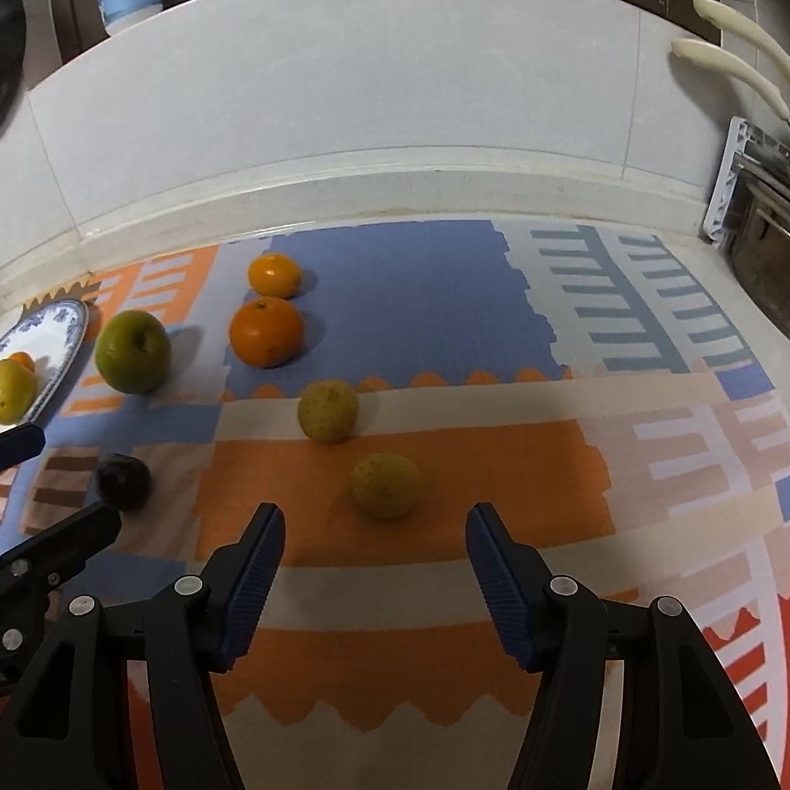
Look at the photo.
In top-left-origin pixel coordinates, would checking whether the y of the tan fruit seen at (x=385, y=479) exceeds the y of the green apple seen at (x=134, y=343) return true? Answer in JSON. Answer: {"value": "yes"}
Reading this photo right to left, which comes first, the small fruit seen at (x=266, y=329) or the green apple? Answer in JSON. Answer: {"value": "the small fruit"}
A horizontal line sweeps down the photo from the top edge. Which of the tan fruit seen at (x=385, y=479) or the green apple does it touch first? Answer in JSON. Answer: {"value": "the green apple"}
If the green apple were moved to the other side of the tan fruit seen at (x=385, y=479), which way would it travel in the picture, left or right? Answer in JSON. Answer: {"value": "right"}
